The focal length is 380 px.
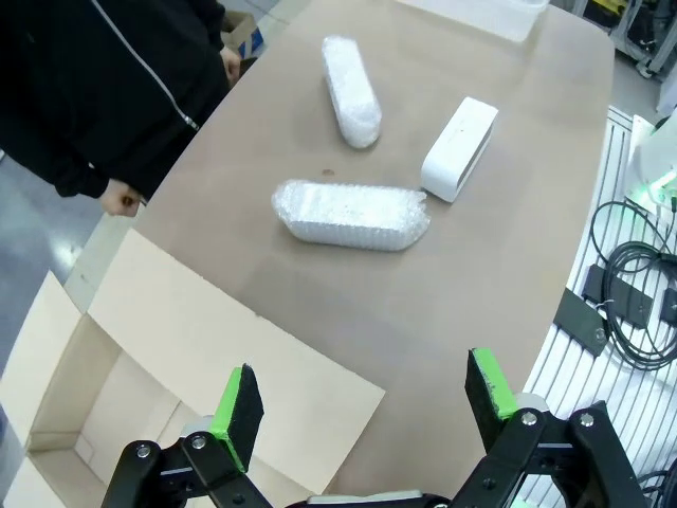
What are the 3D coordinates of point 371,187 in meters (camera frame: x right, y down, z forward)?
(0.039, -0.080, 0.427)

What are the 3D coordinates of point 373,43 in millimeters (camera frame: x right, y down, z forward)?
(63, -372, 592)

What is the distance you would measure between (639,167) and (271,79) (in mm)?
734

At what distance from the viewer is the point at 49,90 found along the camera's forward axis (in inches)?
16.27

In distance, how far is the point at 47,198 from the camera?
1.744 meters

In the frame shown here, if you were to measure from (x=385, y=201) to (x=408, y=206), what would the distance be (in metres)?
0.026

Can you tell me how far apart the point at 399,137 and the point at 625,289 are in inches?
18.79

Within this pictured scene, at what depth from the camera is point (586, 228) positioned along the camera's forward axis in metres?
0.594

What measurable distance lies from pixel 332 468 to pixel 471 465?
187 millimetres

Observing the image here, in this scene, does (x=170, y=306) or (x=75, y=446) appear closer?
(x=170, y=306)

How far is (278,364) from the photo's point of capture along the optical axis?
0.346 meters

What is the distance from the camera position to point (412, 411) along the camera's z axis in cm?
42.1

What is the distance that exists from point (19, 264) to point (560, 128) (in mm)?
2450

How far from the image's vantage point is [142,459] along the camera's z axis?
83 mm

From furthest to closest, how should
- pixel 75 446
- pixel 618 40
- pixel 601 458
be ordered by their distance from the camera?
pixel 618 40 → pixel 75 446 → pixel 601 458

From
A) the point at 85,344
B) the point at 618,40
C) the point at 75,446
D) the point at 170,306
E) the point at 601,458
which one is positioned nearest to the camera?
the point at 601,458

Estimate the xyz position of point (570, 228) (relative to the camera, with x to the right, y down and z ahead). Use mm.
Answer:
(318, -41, 455)

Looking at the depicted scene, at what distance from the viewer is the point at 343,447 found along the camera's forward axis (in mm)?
319

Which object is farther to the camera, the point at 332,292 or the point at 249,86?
the point at 249,86

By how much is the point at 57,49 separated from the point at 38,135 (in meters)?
0.161

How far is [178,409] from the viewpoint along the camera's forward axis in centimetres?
45.3

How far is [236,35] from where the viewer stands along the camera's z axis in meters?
1.693

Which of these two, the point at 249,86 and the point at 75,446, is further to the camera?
the point at 249,86
